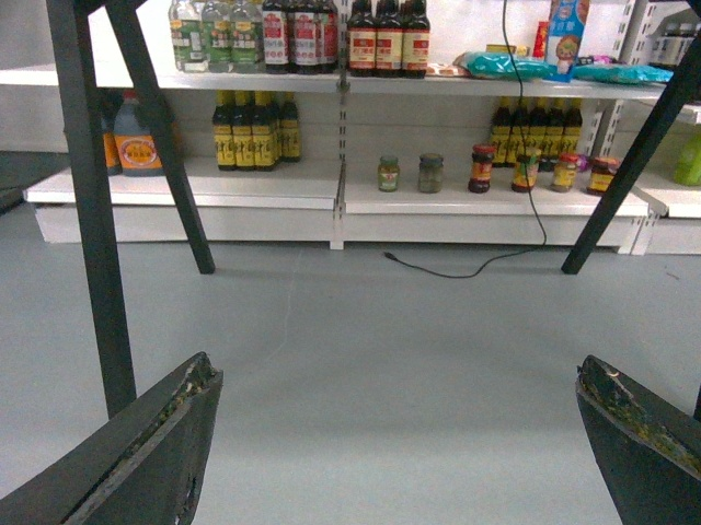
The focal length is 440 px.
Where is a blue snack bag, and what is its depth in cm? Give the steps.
Location: (561, 41)
Edge pixels: (548, 37), (580, 41)
Size in pixels = sqrt((580 - 548)^2 + (41 - 37)^2) = 32 px
Real size: about 8.1 cm
Depth = focal length * real size / size in pixels = 440 * 8.1 / 32 = 111.4 cm
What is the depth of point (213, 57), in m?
1.176
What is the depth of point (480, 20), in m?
1.367
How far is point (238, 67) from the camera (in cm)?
119.0
